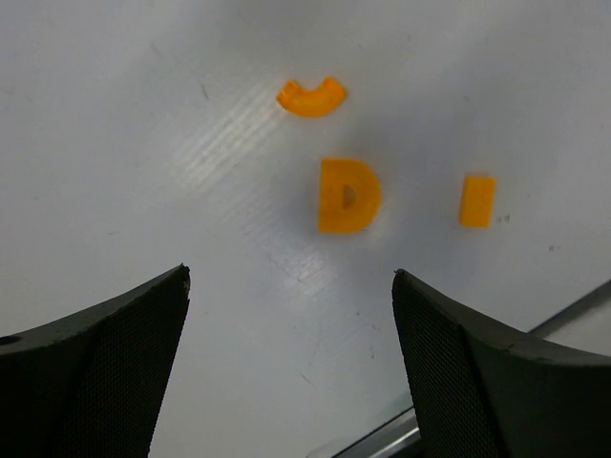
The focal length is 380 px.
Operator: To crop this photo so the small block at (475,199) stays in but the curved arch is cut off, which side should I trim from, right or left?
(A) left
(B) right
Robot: A
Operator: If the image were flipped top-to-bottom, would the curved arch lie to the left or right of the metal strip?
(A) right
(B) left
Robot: B
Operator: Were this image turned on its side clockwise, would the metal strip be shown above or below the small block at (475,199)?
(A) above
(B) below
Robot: B
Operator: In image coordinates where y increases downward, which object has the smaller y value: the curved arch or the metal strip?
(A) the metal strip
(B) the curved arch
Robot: B
